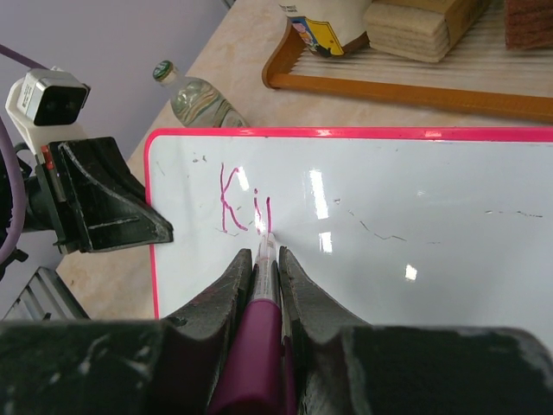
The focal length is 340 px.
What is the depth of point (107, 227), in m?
0.308
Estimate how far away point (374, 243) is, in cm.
17.8
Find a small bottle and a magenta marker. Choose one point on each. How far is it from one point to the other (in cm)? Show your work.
Small bottle: at (199, 105), depth ≈ 42.3 cm
Magenta marker: at (248, 388), depth ≈ 5.9 cm
Offset in the image plane ≈ 18.6 cm
Depth offset = 42.3 − 5.9 = 36.4 cm
Distance = √(offset in the image plane² + depth offset²) = √(18.6² + 36.4²) = 40.9 cm
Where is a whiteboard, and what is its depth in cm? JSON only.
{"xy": [419, 225], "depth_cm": 16.2}
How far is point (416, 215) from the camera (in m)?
0.162
